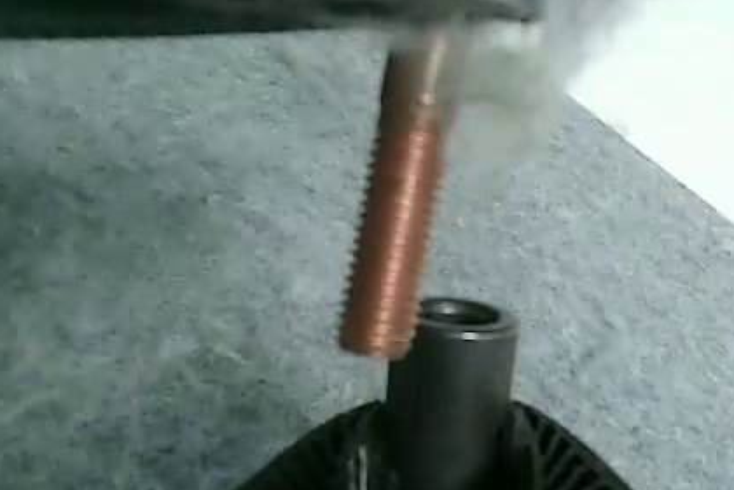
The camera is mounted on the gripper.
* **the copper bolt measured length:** 4.1 cm.
